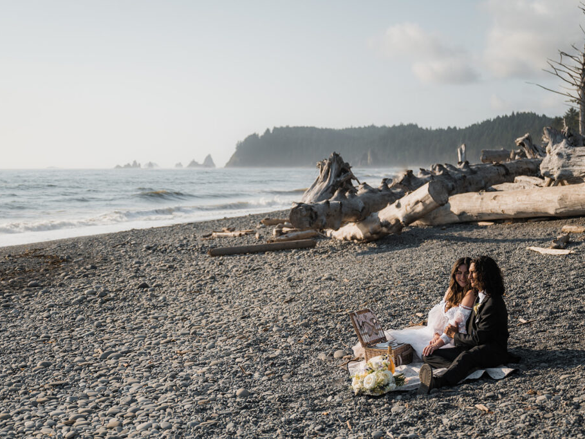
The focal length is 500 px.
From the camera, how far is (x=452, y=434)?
3.41 meters

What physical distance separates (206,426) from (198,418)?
146 mm

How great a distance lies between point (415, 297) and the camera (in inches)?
261

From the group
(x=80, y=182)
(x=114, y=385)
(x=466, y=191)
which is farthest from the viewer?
(x=80, y=182)

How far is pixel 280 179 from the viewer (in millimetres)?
62622

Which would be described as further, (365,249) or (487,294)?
(365,249)

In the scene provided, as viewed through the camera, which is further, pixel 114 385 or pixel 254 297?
pixel 254 297

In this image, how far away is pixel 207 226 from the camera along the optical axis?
53.7 feet

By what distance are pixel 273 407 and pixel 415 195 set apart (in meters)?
6.21

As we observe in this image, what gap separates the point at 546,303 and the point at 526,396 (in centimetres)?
239

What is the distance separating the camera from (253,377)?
4.79m

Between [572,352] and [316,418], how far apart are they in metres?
2.39

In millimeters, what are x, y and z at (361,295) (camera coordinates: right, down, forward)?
(952, 1053, 6915)

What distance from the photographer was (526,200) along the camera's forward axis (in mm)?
10158

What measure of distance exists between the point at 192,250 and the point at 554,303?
8.01 meters

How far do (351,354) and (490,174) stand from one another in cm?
1046

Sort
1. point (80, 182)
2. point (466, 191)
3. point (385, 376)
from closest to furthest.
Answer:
point (385, 376), point (466, 191), point (80, 182)

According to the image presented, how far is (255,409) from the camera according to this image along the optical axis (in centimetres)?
417

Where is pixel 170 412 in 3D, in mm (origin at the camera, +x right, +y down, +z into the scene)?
(-1013, 1607, 4216)

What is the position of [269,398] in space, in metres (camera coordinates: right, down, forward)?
(-0.20, 1.55, 4.34)

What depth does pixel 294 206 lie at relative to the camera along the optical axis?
34.0ft

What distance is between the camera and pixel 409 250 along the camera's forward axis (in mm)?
9468

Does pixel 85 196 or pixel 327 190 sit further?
pixel 85 196
